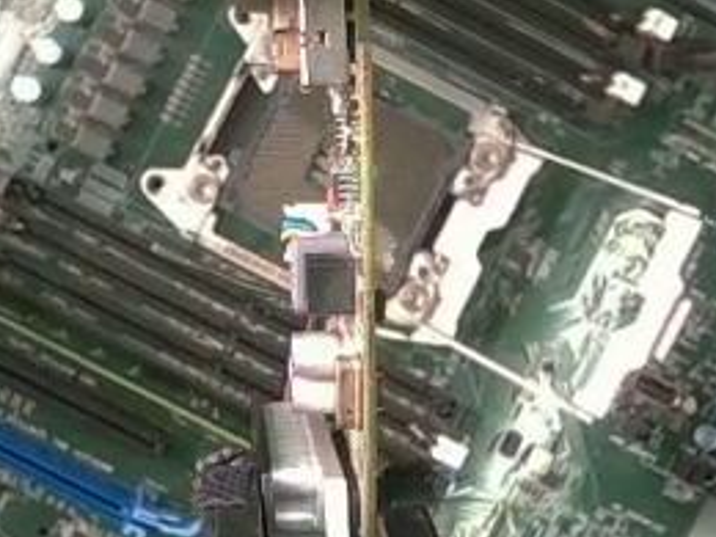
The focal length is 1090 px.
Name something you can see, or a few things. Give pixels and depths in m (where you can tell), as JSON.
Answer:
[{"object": "processor socket", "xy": [271, 152], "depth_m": 0.316}, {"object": "motherboard", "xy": [37, 141], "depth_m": 0.309}, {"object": "gpu", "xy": [323, 276]}]

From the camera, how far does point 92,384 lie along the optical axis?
31.5 cm

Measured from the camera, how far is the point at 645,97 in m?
0.33

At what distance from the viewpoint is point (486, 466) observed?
333 millimetres

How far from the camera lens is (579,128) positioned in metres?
0.33

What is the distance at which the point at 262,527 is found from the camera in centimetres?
13.5

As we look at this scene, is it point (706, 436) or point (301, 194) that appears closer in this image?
point (301, 194)

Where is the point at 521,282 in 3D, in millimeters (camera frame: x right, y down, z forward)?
(48, 4, 329)

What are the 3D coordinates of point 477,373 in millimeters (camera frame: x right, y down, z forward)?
(35, 30, 329)

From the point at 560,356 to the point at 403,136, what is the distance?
0.08 metres

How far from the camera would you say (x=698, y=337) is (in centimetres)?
33.7

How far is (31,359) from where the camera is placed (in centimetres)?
31.3

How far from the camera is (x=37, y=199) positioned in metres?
0.31

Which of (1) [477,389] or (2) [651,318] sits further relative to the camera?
(1) [477,389]

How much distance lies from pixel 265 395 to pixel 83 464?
5.7cm

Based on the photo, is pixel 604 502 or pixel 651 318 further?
pixel 604 502

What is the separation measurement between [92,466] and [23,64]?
0.392 ft

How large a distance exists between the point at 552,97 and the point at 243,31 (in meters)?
0.09
